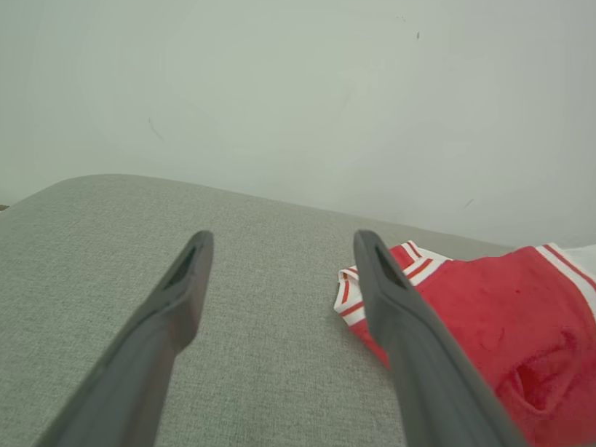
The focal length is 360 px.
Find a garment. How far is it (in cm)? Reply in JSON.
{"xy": [532, 324], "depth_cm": 18.9}
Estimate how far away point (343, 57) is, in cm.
52.2
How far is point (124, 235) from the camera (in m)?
0.315
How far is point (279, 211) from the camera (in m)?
0.413
